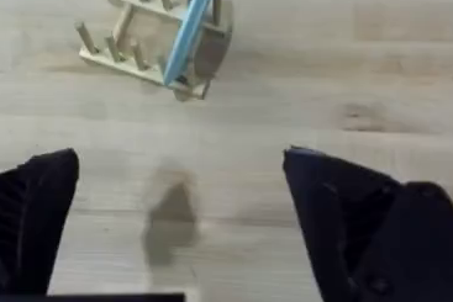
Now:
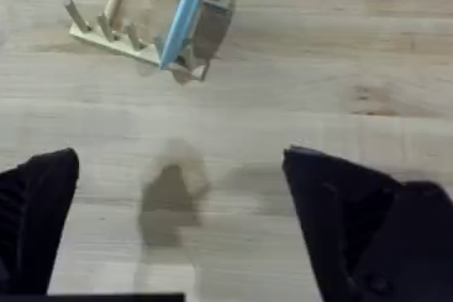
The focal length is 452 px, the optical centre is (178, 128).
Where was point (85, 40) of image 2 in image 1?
[94, 61]
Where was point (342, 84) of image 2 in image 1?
[334, 103]
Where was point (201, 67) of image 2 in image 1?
[202, 85]
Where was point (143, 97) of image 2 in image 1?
[147, 115]
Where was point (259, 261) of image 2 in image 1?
[258, 271]
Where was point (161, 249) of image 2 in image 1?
[162, 260]
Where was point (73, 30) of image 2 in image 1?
[82, 52]
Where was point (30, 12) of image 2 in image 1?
[42, 36]
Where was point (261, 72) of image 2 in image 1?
[257, 91]
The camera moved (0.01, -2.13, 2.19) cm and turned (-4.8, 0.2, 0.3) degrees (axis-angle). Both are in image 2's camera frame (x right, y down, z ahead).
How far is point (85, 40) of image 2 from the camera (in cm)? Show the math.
Same point in image 1: (94, 61)
Lens distortion: small
Without the rotation = (94, 61) rotated by (4.8, -0.2, -0.3) degrees = (91, 22)
Parallax in y = 22 - 40 = -18 px
Pixels from centre = 22 - 128 = -106 px
Depth = (focal length · move down - pixels from centre · move ahead) / parallax = (452 · (-2.13) - (-106) · 2.19) / (-18) = (-962.76 - (-232.14)) / (-18) = -730.62 / (-18) = 40.6 cm
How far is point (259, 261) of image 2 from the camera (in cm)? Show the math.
Same point in image 1: (258, 271)
Lens distortion: small
Without the rotation = (258, 271) rotated by (4.8, -0.2, -0.3) degrees = (255, 230)
Parallax in y = 230 - 261 = -31 px
Pixels from centre = 230 - 128 = 102 px
Depth = (focal length · move down - pixels from centre · move ahead) / parallax = (452 · (-2.13) - 102 · 2.19) / (-31) = (-962.76 - 223.38) / (-31) = -1186.14 / (-31) = 38.3 cm
